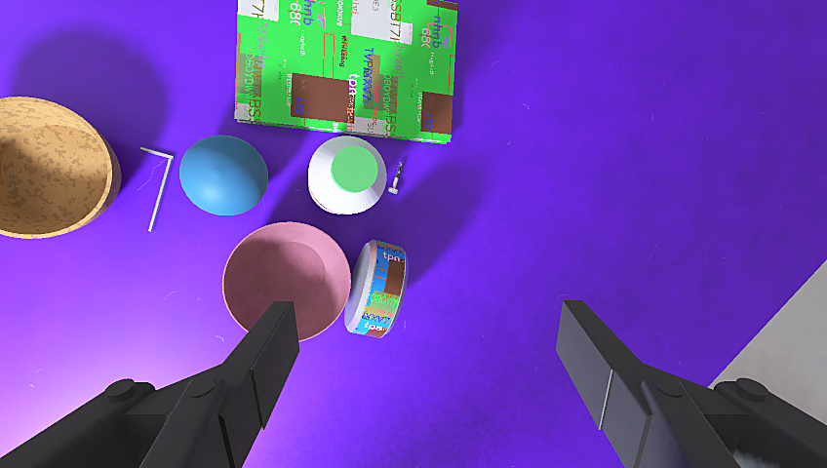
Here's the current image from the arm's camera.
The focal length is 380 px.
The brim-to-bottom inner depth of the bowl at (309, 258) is 45 millimeters.
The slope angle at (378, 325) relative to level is 36°.
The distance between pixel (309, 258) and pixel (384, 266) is 96 millimeters.
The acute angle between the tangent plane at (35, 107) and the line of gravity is 10°.
